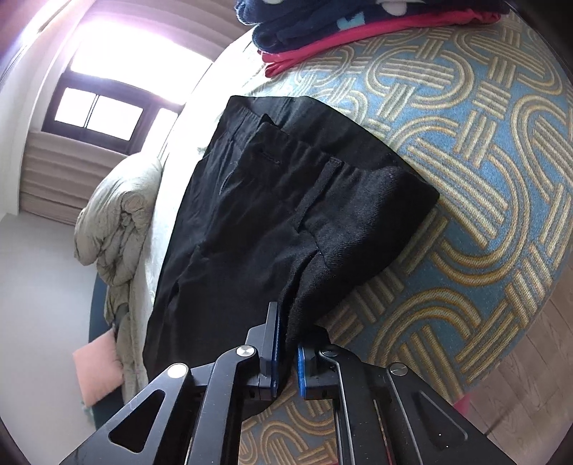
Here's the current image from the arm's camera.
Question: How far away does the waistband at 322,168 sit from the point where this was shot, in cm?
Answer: Roughly 12.3 cm from the viewpoint.

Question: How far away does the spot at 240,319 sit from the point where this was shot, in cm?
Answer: Roughly 17.0 cm from the viewpoint.

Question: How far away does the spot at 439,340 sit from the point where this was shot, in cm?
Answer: Roughly 7.3 cm from the viewpoint.

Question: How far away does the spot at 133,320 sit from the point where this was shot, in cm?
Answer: Roughly 87.8 cm from the viewpoint.

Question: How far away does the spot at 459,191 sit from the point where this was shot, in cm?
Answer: Roughly 7.6 cm from the viewpoint.

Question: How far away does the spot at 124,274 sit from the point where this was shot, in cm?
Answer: Roughly 98.8 cm from the viewpoint.

